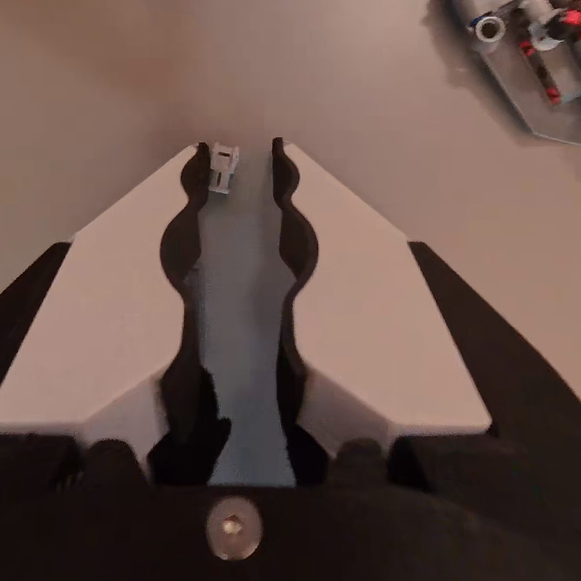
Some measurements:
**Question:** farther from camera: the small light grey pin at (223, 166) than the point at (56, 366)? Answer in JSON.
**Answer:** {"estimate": true}

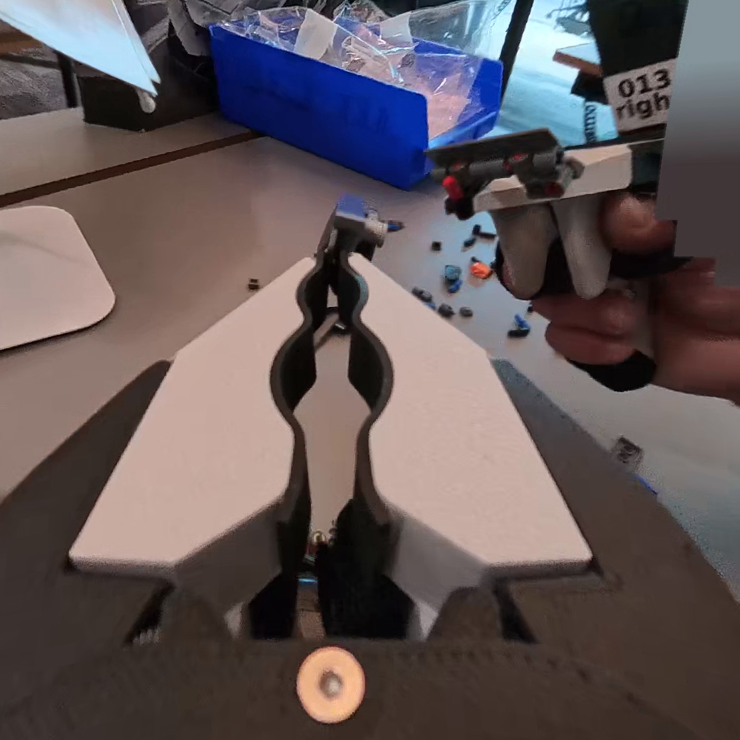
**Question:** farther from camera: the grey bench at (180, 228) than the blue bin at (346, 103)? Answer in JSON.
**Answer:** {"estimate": false}

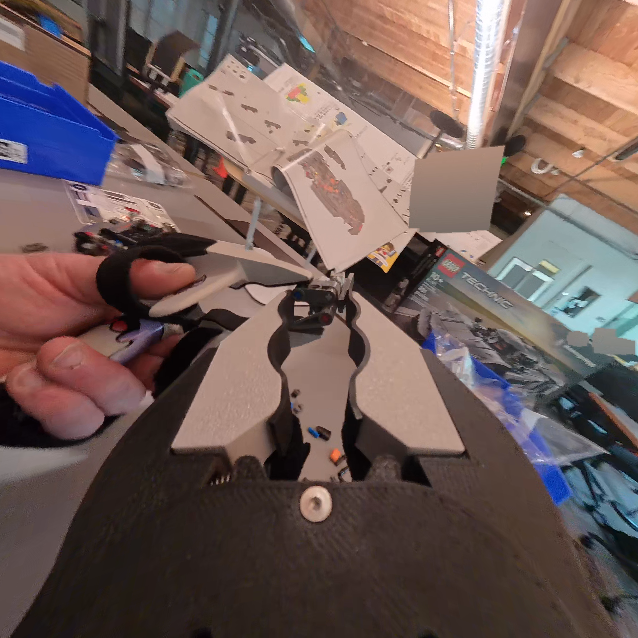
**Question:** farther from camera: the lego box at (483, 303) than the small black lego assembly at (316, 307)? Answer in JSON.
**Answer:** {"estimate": true}

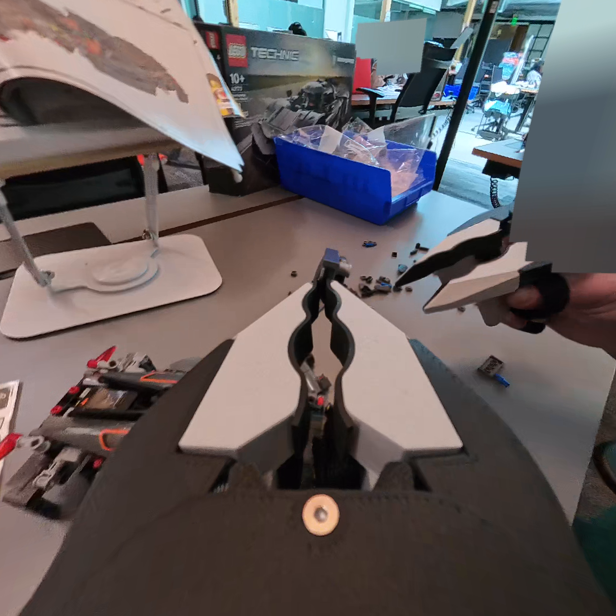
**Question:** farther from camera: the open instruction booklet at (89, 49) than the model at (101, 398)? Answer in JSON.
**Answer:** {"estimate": true}

